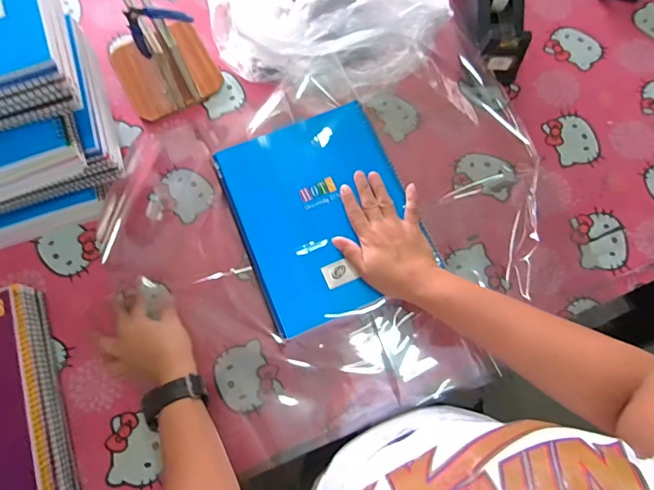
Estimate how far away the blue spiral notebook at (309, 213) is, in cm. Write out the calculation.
Endpoints: (288, 125), (360, 311)
Real size: about 24.5 cm
Apparent size = sqrt((360 - 288)^2 + (311 - 125)^2) = 199 px
Focal length: about 420 px
Distance from the camera = focal length * real size / apparent size = 420 * 24.5 / 199 = 51.7 cm
